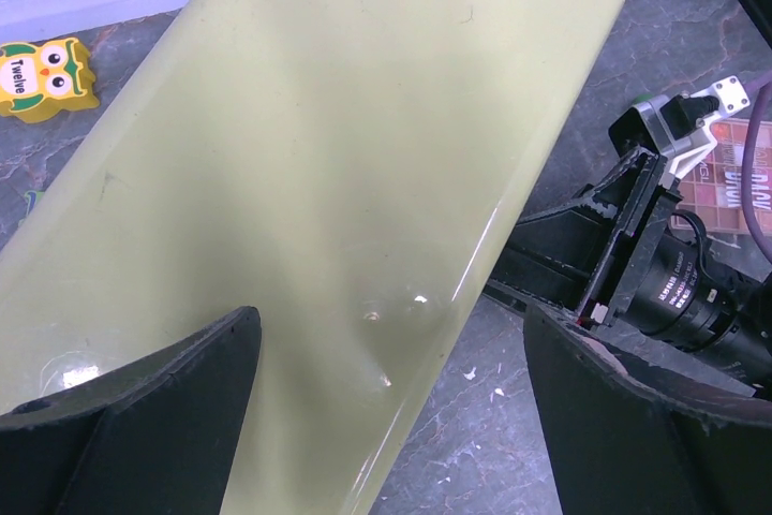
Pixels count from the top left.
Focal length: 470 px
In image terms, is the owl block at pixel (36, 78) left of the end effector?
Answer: Yes
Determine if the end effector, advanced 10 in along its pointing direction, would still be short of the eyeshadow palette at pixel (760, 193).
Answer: No
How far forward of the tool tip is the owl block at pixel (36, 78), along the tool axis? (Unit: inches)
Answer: 9.1
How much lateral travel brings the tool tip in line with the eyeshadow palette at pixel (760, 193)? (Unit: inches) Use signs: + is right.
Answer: 12.3
